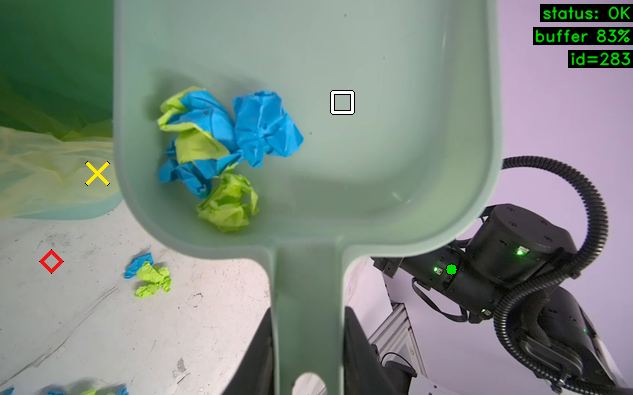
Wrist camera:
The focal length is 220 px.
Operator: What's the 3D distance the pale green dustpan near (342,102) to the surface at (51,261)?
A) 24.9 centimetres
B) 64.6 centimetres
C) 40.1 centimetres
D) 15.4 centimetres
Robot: C
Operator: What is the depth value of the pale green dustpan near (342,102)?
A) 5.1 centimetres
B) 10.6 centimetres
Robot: B
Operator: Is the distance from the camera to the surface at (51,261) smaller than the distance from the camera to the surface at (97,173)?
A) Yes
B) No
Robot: B
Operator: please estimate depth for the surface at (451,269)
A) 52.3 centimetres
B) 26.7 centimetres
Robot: B
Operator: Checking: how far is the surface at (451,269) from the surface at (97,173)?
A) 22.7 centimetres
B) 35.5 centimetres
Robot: B
